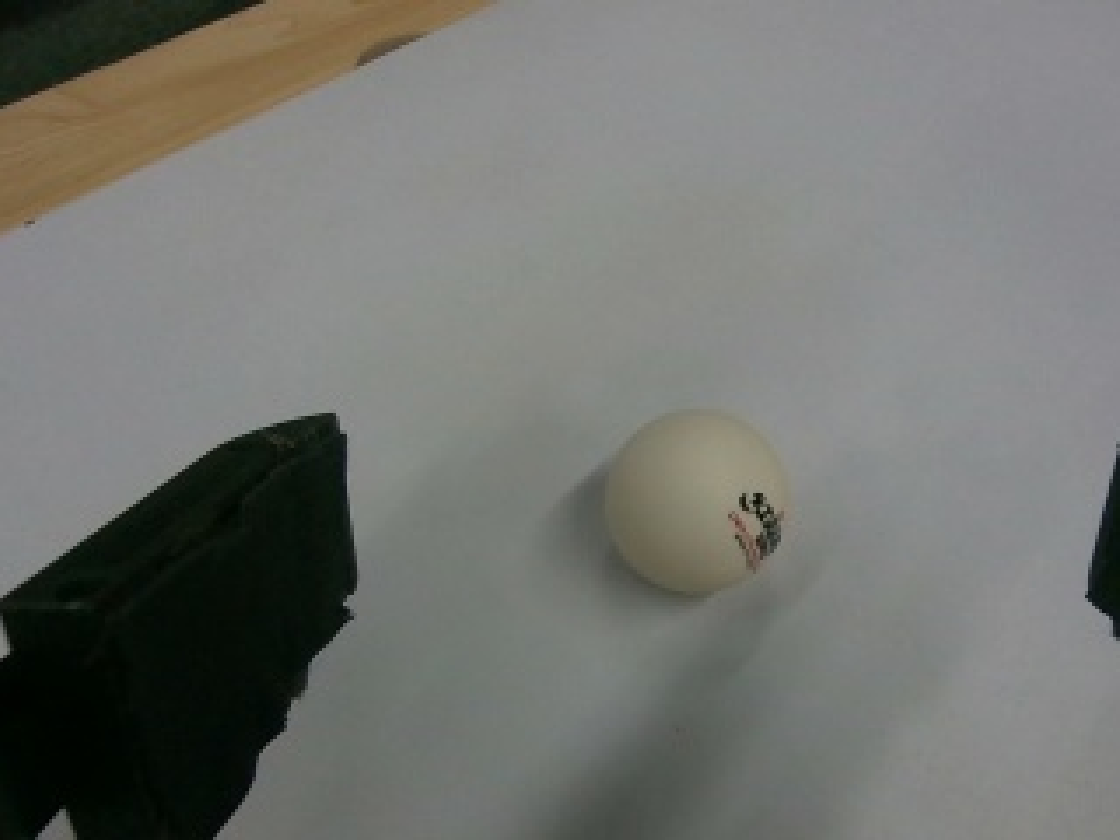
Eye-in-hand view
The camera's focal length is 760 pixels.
1. What does the cream ping-pong ball measure across? No need to be exact.
About 38 mm.
2. Can you tell how far the cream ping-pong ball is from the camera? No need to be exact.
About 152 mm.
